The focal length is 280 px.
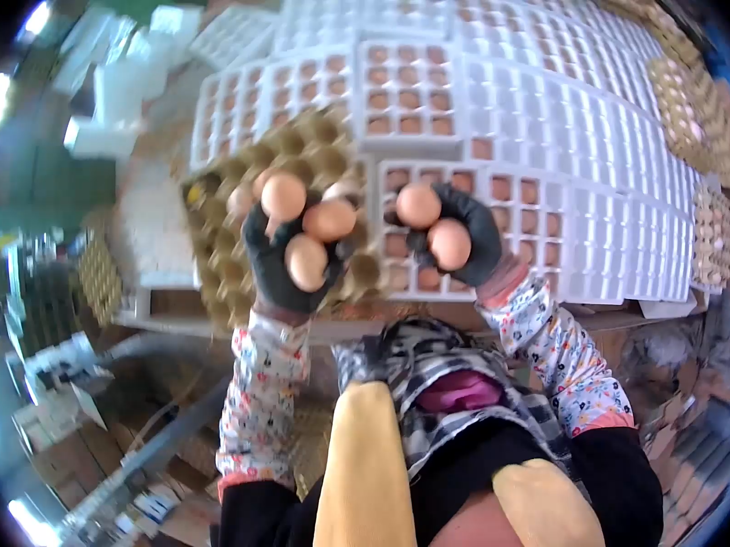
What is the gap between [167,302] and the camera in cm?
81.6

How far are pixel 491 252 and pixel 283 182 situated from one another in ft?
0.66

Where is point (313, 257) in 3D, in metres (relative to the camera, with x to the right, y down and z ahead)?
(-0.046, -0.015, 0.252)

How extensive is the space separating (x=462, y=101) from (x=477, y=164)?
13.0 centimetres

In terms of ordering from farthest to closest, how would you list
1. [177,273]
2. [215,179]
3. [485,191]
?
[177,273], [485,191], [215,179]

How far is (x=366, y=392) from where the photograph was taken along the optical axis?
0.822ft

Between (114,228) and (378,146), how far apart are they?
85.4 centimetres

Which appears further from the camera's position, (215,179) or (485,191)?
(485,191)

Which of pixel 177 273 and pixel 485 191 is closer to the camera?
pixel 485 191

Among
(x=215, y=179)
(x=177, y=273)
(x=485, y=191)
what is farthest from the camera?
(x=177, y=273)

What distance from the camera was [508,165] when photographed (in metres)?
0.43

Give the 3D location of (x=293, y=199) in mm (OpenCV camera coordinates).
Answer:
(-62, -64, 231)

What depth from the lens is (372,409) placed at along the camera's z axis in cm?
23.0

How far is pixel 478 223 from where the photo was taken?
9.74 inches

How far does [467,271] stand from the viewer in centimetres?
27.3

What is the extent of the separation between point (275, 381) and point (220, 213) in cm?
26.0

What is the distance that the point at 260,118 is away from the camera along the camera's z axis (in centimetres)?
46.3

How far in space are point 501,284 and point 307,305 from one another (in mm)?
198

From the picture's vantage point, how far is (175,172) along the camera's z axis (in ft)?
1.87

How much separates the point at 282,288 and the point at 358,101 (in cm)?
38.6

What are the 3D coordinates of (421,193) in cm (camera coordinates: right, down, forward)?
(5.1, -7.3, 24.6)

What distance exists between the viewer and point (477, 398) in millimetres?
242
